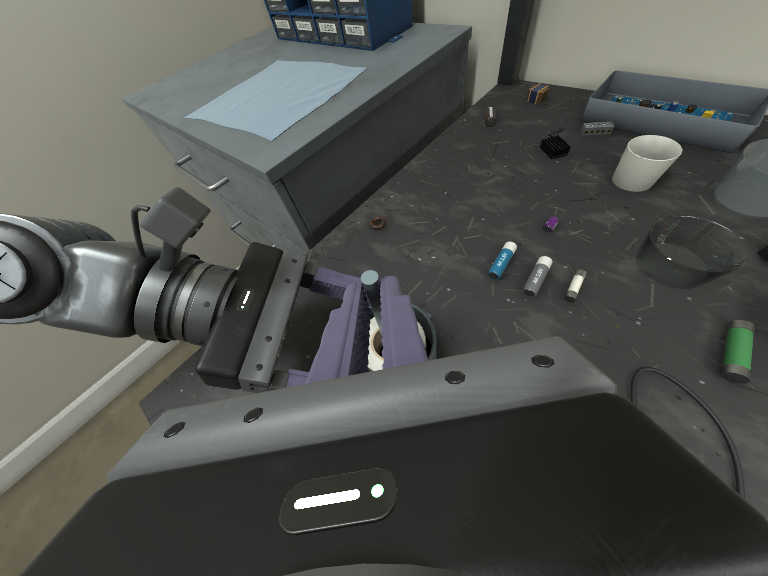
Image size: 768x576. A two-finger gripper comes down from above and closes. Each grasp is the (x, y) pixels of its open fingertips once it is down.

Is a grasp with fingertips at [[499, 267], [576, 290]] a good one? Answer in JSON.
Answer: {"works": false, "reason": "blocked"}

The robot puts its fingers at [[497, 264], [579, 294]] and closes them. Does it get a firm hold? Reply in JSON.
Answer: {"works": false, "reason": "blocked"}

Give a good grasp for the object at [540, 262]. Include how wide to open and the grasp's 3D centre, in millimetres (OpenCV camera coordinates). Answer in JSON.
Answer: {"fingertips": [[519, 272], [553, 285]], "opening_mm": 36, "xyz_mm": [166, -10, 303]}

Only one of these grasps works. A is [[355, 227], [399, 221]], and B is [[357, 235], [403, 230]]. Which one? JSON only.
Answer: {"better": "A", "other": "slips"}

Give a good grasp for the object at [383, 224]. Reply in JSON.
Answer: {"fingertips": [[361, 228], [393, 221]]}

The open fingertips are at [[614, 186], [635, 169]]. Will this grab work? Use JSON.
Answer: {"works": true}

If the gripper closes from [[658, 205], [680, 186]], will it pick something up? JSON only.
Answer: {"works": false, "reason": "misses"}

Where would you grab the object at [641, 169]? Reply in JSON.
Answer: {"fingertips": [[603, 176], [671, 183]]}

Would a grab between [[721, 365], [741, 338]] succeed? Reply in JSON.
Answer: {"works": false, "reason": "too_narrow"}

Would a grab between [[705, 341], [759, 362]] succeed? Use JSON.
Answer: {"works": true}

